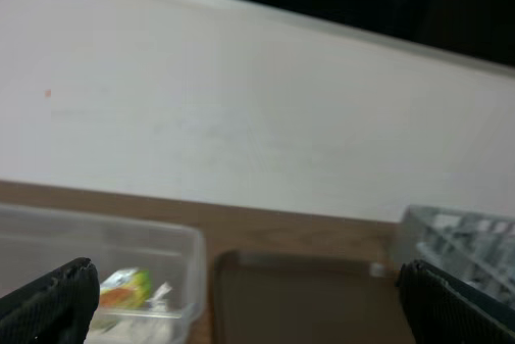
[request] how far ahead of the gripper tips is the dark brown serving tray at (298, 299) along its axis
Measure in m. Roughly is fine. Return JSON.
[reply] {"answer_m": 0.24}
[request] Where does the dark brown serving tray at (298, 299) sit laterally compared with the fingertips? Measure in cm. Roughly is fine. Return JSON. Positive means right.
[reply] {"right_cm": 6}
